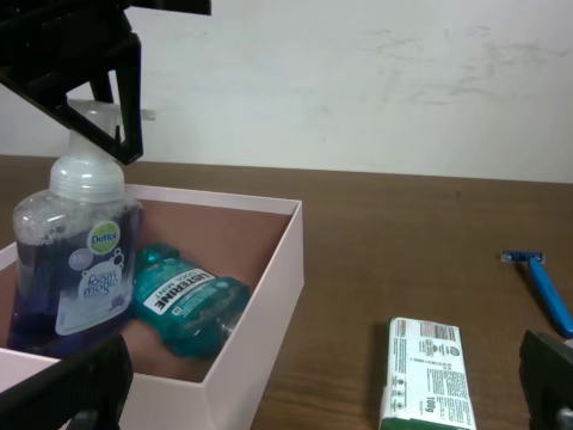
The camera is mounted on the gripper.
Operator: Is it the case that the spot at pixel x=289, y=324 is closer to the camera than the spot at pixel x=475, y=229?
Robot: yes
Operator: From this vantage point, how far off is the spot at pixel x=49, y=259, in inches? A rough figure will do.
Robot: 10
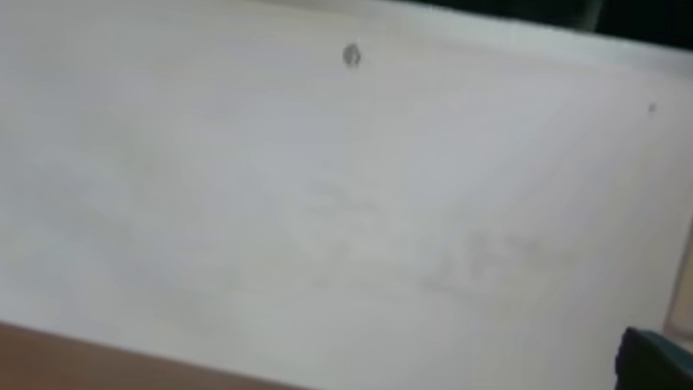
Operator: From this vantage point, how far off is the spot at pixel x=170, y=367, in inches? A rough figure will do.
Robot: 26
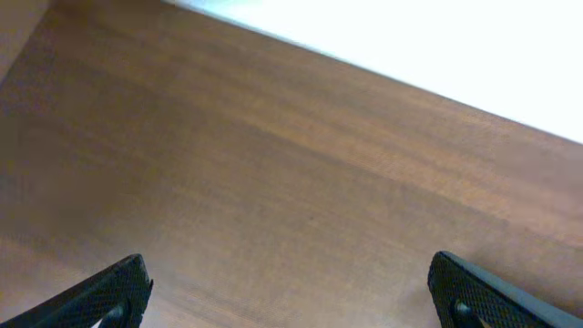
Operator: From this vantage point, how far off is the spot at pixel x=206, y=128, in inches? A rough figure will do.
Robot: 17
